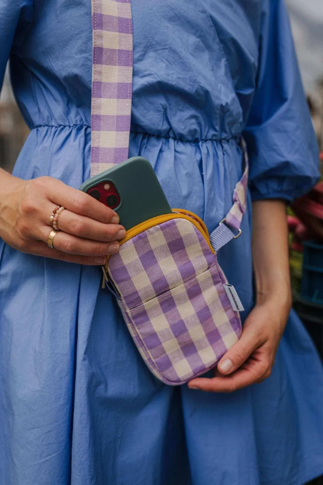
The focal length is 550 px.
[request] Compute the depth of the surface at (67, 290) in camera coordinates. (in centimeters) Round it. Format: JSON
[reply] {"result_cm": 60}
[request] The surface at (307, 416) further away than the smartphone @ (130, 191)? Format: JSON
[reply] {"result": true}
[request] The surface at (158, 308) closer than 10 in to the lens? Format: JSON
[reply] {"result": false}
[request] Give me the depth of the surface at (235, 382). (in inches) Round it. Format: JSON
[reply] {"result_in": 25}
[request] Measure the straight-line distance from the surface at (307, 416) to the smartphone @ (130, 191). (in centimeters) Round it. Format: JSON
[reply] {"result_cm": 43}
